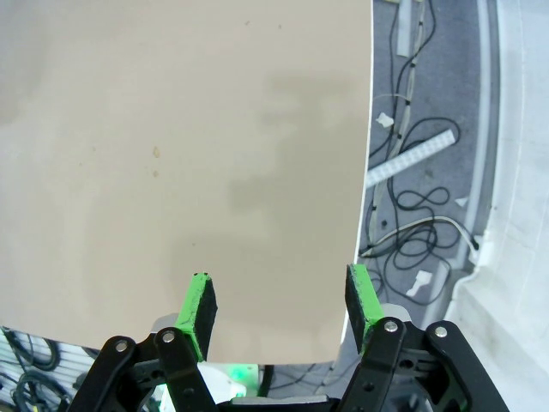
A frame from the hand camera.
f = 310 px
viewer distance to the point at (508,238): 1.061 meters
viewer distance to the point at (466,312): 1.255 meters
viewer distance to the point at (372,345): 0.088 meters
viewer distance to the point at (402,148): 1.226 meters
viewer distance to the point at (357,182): 0.327 meters
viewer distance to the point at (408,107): 1.175 meters
